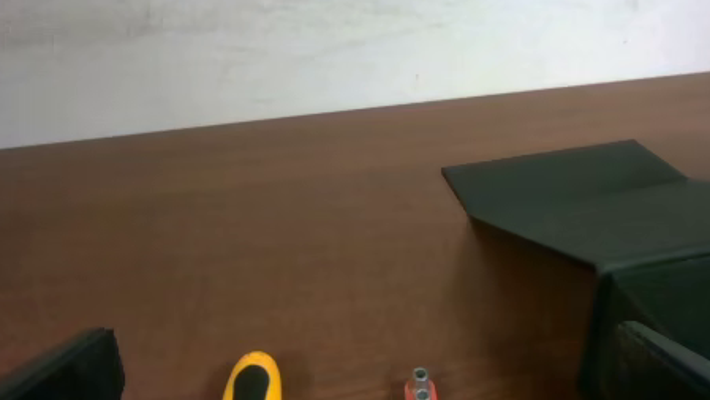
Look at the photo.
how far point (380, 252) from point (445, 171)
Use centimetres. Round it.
approximately 13 centimetres

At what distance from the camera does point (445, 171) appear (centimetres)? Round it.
approximately 48 centimetres

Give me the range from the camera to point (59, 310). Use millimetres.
approximately 361 millimetres

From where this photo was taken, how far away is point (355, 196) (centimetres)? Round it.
approximately 46 centimetres

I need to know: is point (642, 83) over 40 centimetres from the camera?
yes

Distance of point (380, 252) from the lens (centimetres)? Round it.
approximately 39 centimetres

